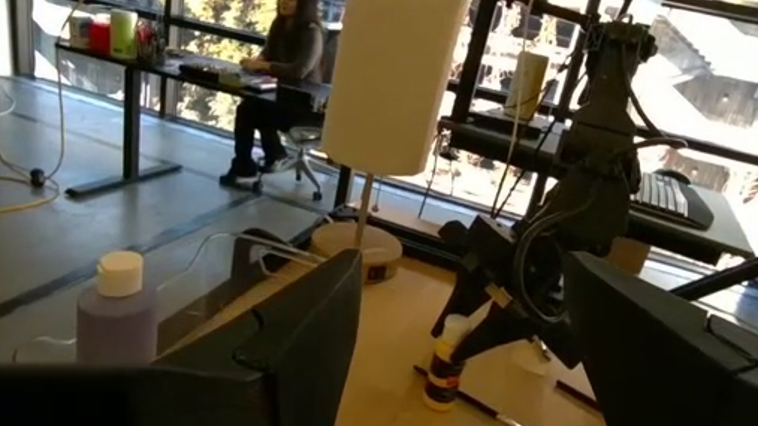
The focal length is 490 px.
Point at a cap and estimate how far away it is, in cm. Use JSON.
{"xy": [121, 263], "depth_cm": 32.7}
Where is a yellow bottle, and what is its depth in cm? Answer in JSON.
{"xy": [444, 371], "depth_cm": 47.9}
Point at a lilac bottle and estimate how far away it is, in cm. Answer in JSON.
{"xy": [115, 302], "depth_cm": 32.3}
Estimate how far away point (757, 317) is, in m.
2.74
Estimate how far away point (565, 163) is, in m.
0.47
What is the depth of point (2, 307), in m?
1.65
